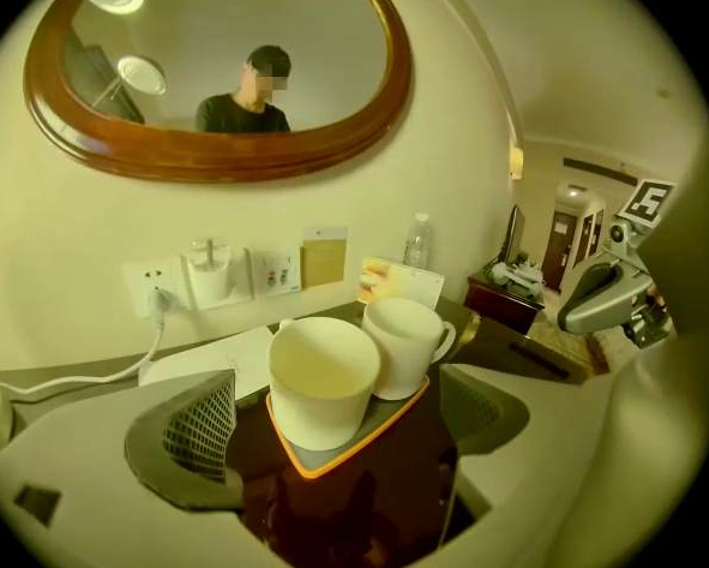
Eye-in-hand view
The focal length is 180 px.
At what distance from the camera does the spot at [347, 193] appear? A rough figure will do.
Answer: 337 millimetres
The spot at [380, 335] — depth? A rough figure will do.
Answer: 157 millimetres
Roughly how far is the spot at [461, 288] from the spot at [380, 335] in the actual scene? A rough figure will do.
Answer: 1082 millimetres
